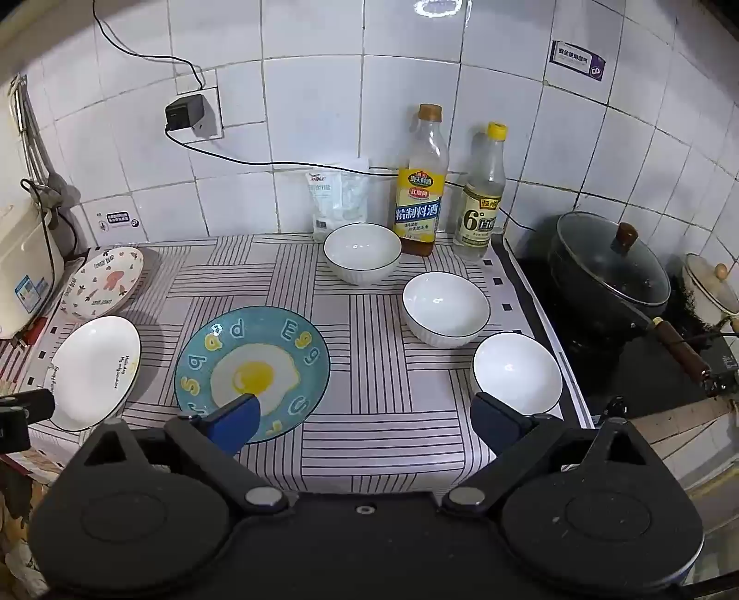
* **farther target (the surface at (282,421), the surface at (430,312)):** the surface at (430,312)
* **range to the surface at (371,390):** 0.421 meters
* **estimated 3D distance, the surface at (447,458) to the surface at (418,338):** 0.175 meters
